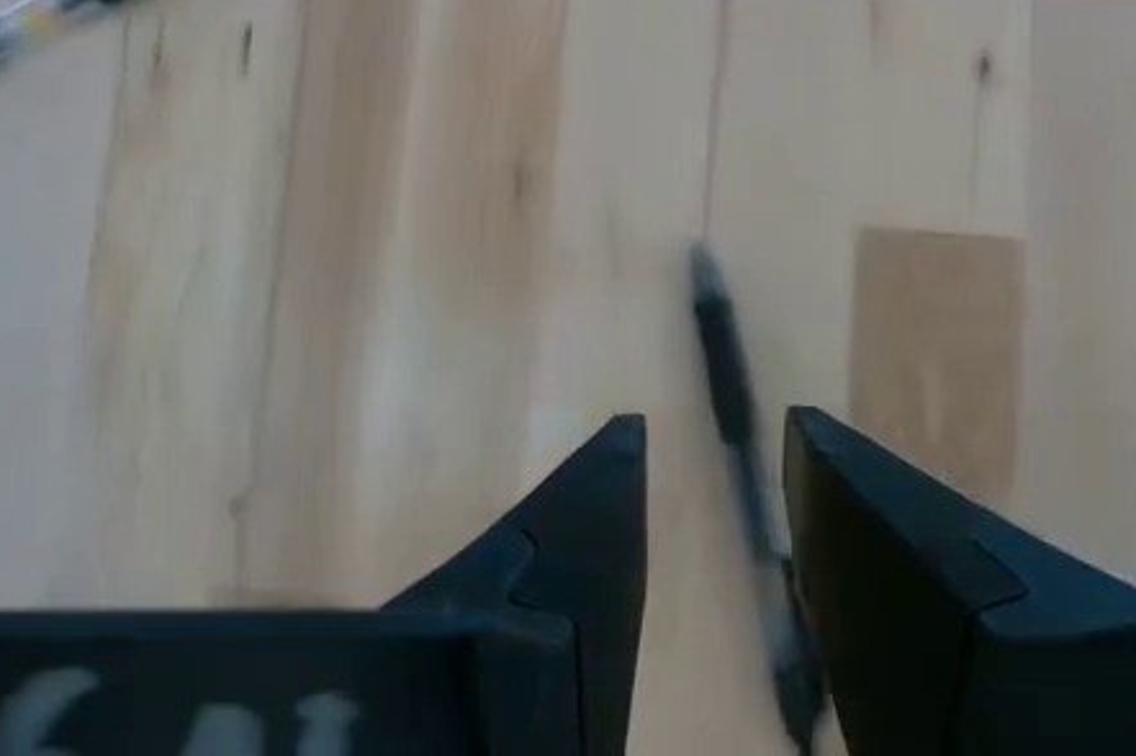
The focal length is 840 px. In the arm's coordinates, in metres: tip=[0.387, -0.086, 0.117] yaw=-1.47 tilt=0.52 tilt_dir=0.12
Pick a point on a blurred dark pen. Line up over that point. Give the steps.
Blurred dark pen: at (736, 435)
Spot straight below the gripper: (679, 445)
Offset right in the picture ≈ 0.015 m
Offset up in the picture ≈ 0.002 m
Picture right, in the arm's axes = (cos(yaw), sin(yaw)) = (cos(-1.47), sin(-1.47)) = (0.101, -0.995)
Picture up, in the arm's axes = (-sin(yaw), cos(yaw)) = (0.995, 0.101)
Move = offset right * picture right + offset up * picture up = 0.015 * (0.101, -0.995) + 0.002 * (0.995, 0.101) = (0.004, -0.015) m
Goal = tip + move = (0.387, -0.086) + (0.004, -0.015) = (0.391, -0.101) m
Distance to move = sqrt(0.004^2 + (-0.015)^2) = 0.016 m
Lined up before the move (within 0.02 m)? 0.016 < 0.02, so yes
